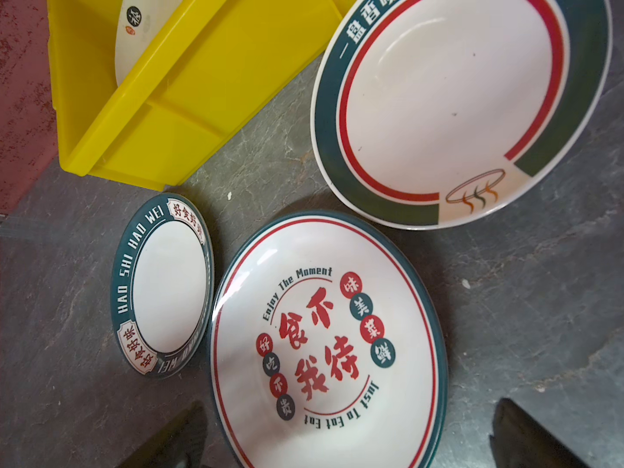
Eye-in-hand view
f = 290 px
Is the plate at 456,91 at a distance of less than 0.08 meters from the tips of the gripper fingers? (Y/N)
N.

